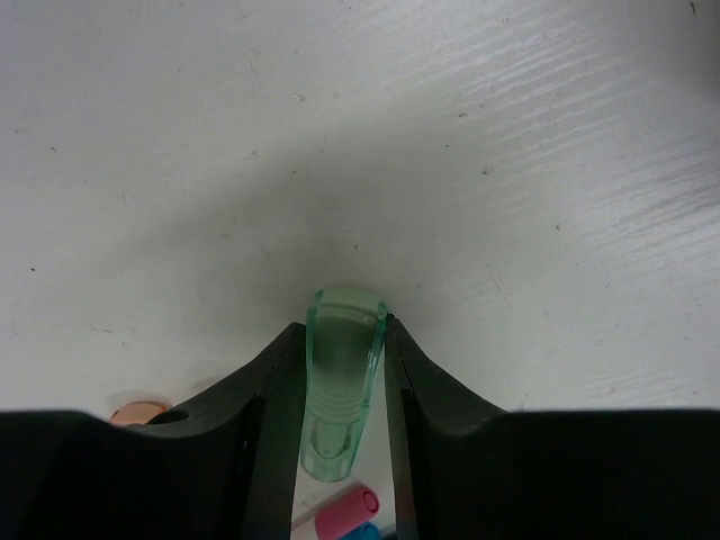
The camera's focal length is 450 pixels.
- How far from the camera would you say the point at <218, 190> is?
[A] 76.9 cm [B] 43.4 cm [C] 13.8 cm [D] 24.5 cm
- C
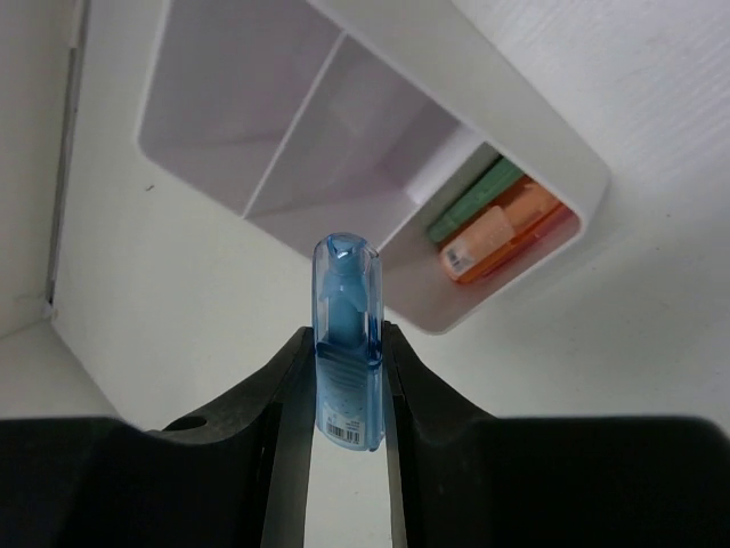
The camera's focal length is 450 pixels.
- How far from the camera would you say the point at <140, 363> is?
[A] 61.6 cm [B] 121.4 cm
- A
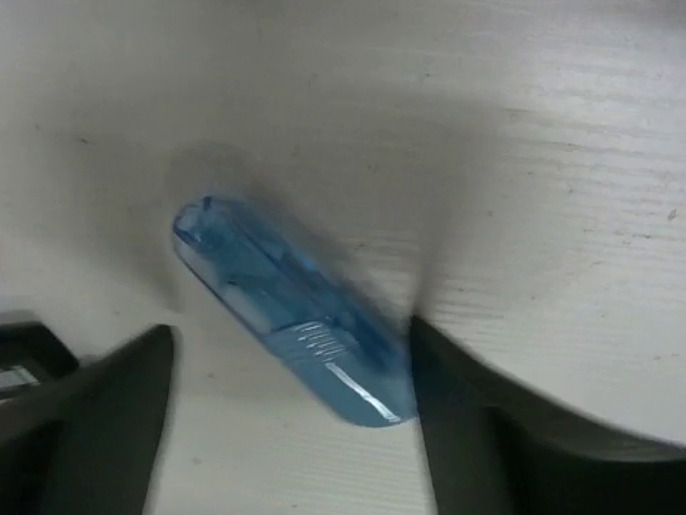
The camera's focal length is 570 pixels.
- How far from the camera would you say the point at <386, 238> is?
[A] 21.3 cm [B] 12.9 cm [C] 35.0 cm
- B
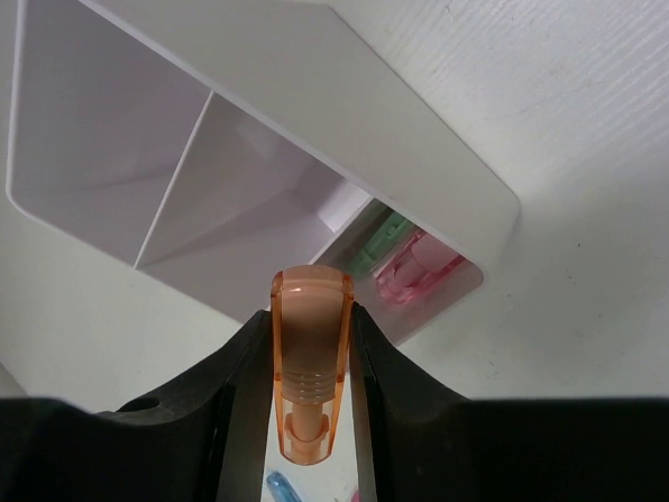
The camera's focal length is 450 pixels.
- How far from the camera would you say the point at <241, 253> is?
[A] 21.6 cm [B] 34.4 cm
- A
